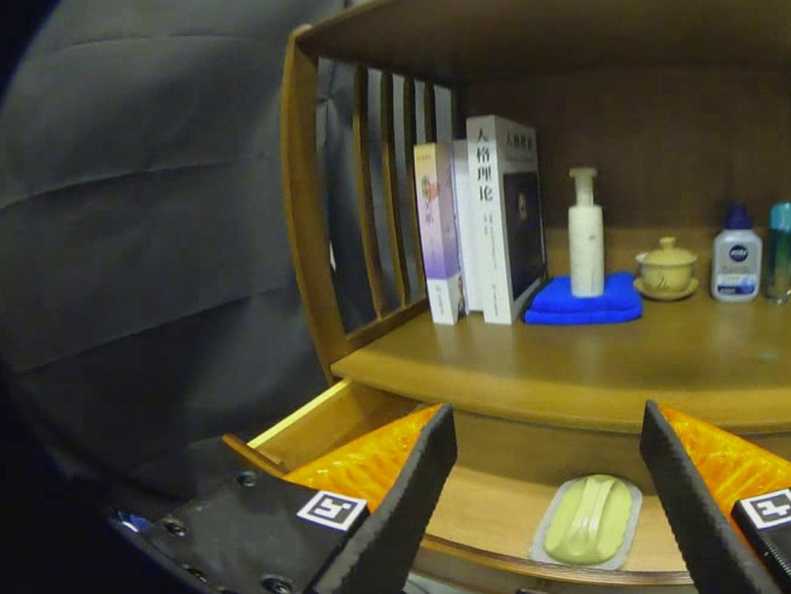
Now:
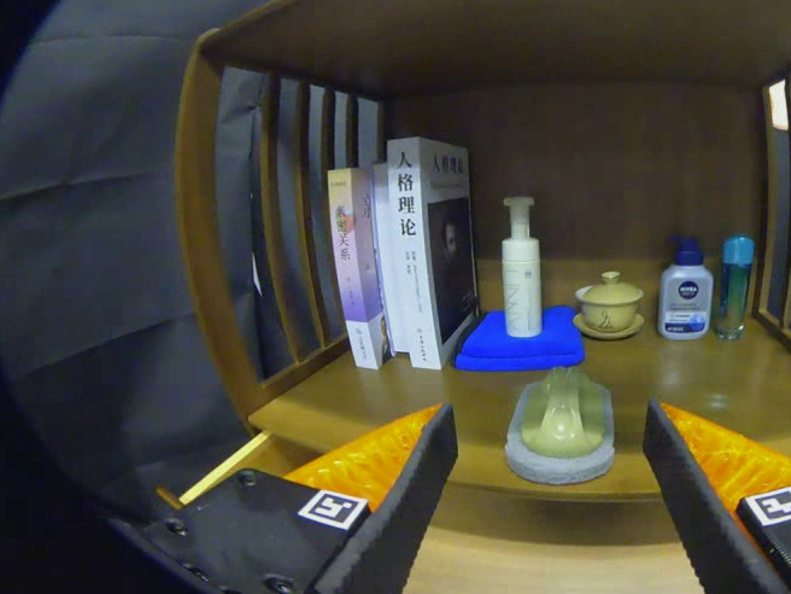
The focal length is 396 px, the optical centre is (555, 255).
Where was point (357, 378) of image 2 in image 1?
[434, 332]
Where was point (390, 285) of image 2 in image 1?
[467, 248]
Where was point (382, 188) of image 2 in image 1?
[462, 162]
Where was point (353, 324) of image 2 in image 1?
[434, 282]
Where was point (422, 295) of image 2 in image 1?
[497, 254]
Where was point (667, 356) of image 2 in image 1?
[720, 316]
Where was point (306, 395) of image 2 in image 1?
[387, 346]
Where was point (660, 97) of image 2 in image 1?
[708, 78]
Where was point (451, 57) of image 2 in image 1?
[516, 47]
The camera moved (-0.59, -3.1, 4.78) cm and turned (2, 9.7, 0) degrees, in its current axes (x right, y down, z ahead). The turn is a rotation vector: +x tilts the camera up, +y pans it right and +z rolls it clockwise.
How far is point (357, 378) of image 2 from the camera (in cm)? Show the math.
In image 1: (434, 332)
Lens distortion: too large to triangulate
Estimated depth: about 35.4 cm
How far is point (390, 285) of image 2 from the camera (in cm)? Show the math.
In image 1: (467, 248)
Lens distortion: too large to triangulate
Estimated depth: about 38.3 cm
